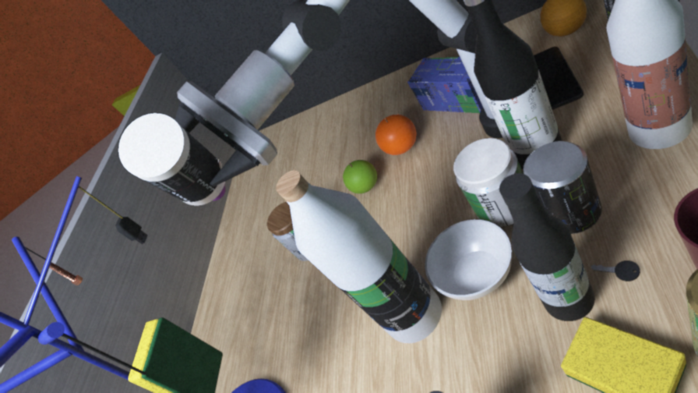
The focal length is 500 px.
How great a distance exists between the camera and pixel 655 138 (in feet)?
2.184

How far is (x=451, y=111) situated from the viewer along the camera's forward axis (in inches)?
36.96

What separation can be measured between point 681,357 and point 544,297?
0.454 feet

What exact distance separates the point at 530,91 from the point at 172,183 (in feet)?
1.501

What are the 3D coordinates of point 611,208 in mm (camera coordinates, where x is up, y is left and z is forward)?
(-16, -345, 662)

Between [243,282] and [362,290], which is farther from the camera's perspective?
[243,282]

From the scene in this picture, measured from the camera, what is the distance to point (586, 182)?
23.85 inches

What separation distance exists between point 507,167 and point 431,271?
0.177 metres

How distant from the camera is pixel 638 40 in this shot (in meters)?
0.561

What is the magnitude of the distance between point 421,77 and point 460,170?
0.294 metres

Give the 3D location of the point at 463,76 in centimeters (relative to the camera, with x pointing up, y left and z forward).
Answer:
(20.6, -19.5, 86.2)

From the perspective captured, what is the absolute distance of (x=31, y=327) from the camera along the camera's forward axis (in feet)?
1.648

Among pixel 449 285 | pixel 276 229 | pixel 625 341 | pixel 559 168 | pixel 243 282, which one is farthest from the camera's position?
pixel 243 282

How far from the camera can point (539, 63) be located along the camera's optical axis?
884 millimetres

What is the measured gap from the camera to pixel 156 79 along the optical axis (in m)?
1.063

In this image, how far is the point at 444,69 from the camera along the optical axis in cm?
89.9

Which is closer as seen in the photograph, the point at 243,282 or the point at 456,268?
the point at 456,268

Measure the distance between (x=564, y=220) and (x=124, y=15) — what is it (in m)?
0.933

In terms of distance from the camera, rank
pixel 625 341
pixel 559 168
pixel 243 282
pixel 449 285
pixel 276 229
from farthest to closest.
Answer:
pixel 243 282, pixel 276 229, pixel 449 285, pixel 559 168, pixel 625 341

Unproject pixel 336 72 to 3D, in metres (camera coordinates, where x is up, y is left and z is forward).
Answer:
(0.276, 0.029, 1.126)

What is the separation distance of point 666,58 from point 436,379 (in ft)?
1.538

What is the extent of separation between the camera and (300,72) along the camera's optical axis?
1.130 meters
